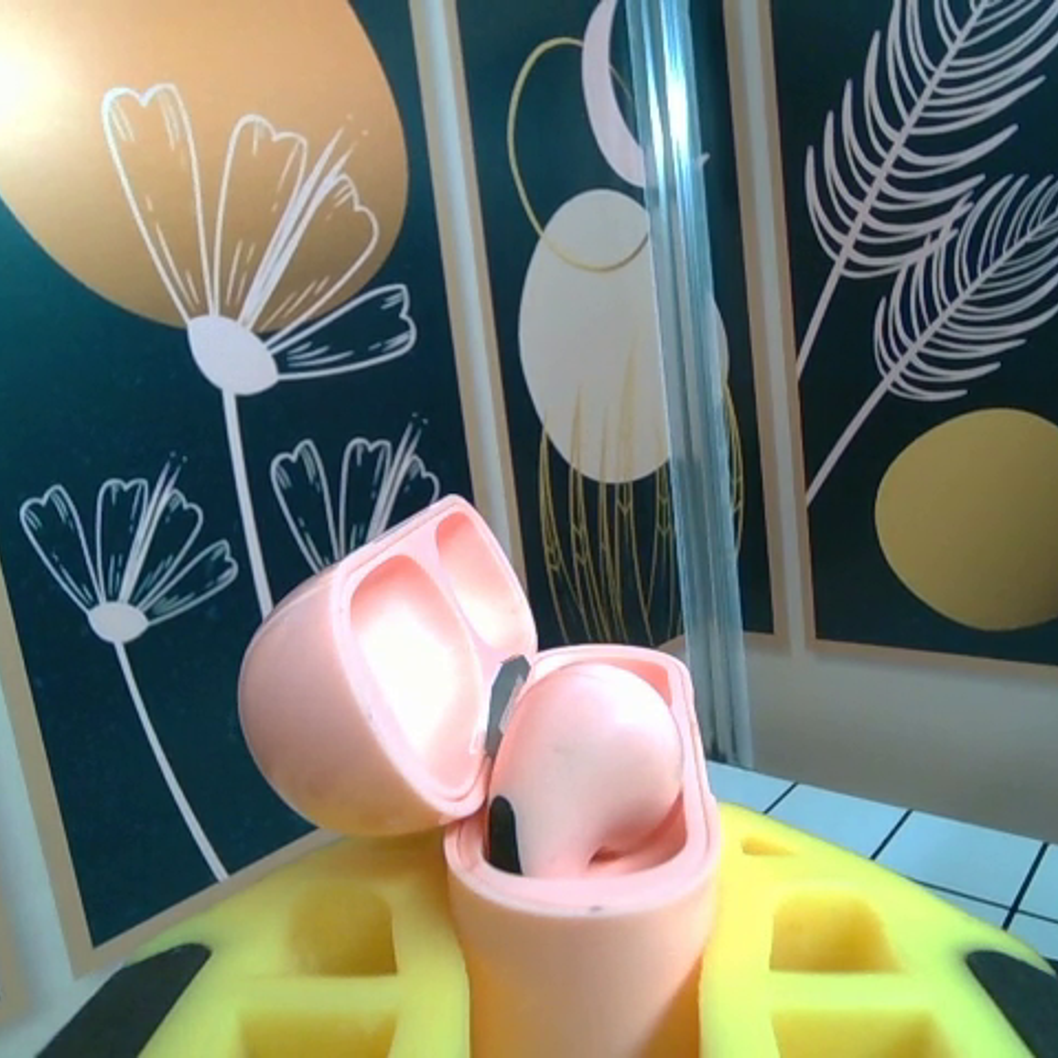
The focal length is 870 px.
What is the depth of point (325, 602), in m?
0.065
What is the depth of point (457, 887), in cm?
6.4
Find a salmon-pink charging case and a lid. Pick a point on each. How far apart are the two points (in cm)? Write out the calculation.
Salmon-pink charging case: at (406, 684), depth ≈ 7.5 cm
Lid: at (435, 649), depth ≈ 8.1 cm
Difference in the image plane ≈ 0.3 cm
Depth difference = 8.1 - 7.5 = 0.6 cm
Distance = √(difference in the image plane² + depth difference²) = √(0.3² + 0.6²) = 0.7 cm
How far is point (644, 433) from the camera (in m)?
0.802
